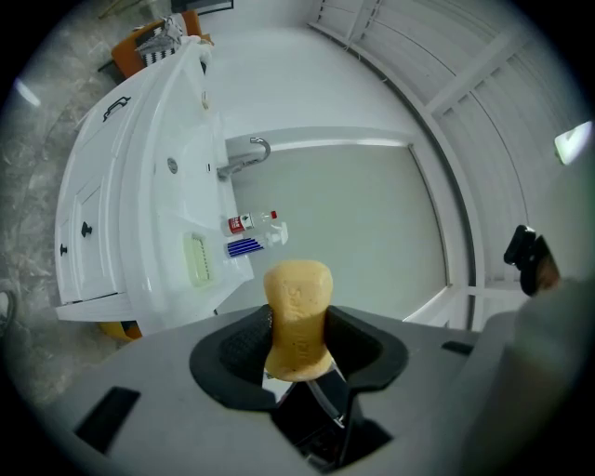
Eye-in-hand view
**Question:** Which is the more distant of the spot at pixel (x=244, y=270) and the spot at pixel (x=343, y=118)?
**Answer:** the spot at pixel (x=343, y=118)

**Question:** Please determine how far apart the spot at pixel (x=201, y=253) and the spot at pixel (x=216, y=123) are.
**Answer:** 74.9 centimeters

**Question:** Tell which is farther away: the spot at pixel (x=231, y=306) or the spot at pixel (x=326, y=293).
**Answer:** the spot at pixel (x=231, y=306)

